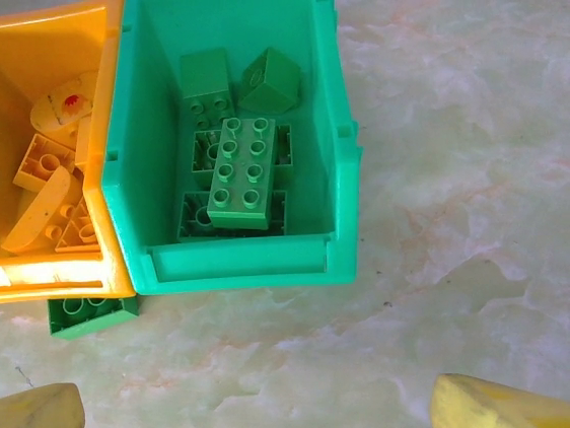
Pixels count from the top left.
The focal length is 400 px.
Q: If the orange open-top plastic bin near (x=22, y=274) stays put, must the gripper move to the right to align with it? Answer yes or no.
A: No
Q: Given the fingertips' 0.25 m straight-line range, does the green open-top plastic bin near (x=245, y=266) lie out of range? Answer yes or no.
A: No
